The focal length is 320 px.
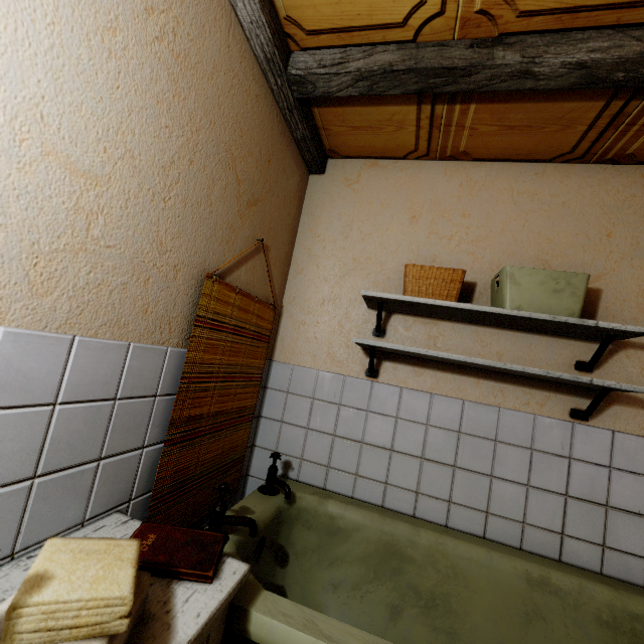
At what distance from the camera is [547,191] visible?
189 centimetres

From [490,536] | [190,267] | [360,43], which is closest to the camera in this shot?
[190,267]

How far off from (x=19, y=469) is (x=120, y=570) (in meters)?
0.40

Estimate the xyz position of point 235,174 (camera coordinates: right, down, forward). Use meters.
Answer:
(-0.39, -0.66, 1.44)

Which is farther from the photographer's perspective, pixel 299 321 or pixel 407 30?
pixel 299 321

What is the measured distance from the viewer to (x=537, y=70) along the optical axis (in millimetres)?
1278

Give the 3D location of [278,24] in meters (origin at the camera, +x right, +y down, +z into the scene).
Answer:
(-0.19, -1.28, 1.39)

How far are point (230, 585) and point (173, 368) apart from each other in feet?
2.40

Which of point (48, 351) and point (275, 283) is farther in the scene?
point (275, 283)

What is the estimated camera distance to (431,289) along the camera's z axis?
5.51 feet

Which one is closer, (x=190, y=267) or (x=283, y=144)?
(x=190, y=267)

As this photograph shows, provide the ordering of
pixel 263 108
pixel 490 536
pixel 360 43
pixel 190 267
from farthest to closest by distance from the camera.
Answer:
1. pixel 490 536
2. pixel 263 108
3. pixel 360 43
4. pixel 190 267

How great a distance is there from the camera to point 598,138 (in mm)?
1671

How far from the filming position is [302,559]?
1.71 meters

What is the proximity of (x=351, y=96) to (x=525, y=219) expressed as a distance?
1.21 m

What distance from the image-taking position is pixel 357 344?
1825mm

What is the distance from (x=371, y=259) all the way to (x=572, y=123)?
1.20 m

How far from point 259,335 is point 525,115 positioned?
1.80 m

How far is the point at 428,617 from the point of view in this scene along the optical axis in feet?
5.06

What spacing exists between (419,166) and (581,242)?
3.41ft

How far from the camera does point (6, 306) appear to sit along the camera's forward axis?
0.71 m

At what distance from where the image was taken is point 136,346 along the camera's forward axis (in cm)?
106

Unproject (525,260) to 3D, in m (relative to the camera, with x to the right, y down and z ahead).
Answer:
(1.17, -0.36, 1.86)
